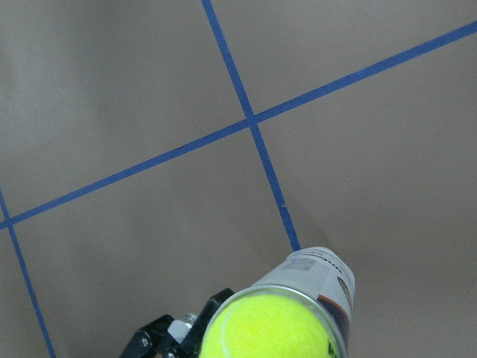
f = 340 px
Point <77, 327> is 0 cm above the work surface.
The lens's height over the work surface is 38 cm.
